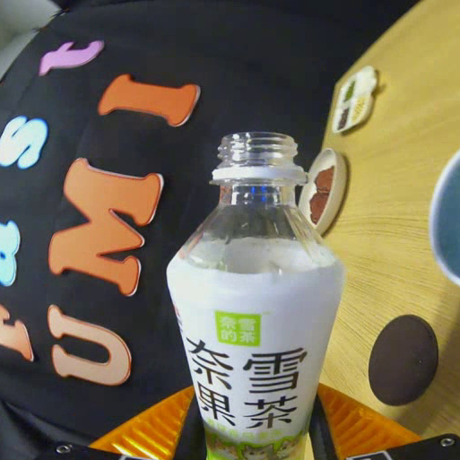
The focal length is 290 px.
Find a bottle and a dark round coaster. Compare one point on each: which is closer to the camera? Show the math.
Bottle: at (256, 322), depth ≈ 7.9 cm
Dark round coaster: at (404, 360), depth ≈ 22.0 cm
Depths: 7.9 < 22.0
Closer: bottle
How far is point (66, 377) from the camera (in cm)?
72.1
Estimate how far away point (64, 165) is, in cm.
64.8
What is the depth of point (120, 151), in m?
0.66
